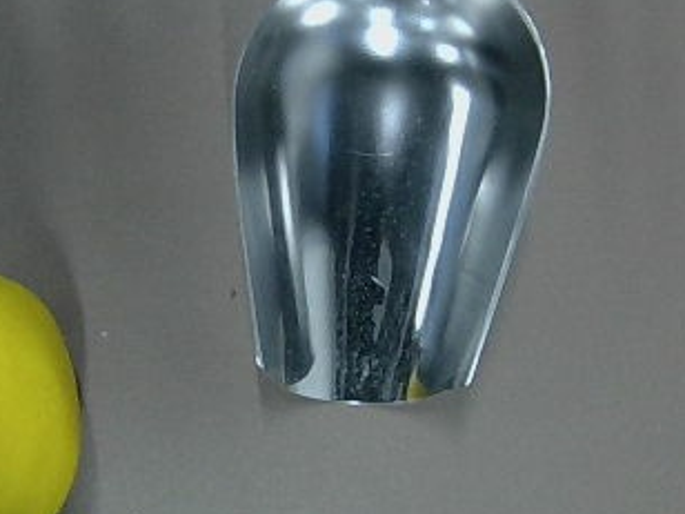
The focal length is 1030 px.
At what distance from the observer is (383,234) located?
0.33 metres

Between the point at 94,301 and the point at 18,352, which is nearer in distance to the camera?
the point at 18,352

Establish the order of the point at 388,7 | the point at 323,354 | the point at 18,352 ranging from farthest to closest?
the point at 323,354, the point at 388,7, the point at 18,352

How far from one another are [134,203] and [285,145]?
0.06 m

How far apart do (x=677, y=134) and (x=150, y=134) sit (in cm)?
18.1

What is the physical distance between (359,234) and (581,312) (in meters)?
0.09

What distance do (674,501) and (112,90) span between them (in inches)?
9.36

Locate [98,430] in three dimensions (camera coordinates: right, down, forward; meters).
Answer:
(-0.082, 0.059, 0.342)

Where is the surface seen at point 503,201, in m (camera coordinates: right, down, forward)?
(0.050, -0.017, 0.327)

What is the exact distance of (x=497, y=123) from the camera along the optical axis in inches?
12.71

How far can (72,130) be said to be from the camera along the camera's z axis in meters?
0.34

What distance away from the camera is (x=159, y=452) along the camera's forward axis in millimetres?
344

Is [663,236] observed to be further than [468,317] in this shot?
Yes

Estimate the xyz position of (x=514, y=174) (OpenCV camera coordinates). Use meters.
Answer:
(0.053, -0.026, 0.326)

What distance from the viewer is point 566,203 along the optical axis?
36.2cm

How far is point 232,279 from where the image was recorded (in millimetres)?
348

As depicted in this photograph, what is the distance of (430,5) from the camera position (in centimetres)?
31.4

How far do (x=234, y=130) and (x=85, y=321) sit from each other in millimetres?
82

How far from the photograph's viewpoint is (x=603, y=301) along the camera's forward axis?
1.191ft

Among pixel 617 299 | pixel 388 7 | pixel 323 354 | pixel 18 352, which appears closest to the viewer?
pixel 18 352

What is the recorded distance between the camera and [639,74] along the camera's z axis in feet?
1.20

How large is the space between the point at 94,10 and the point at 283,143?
84mm
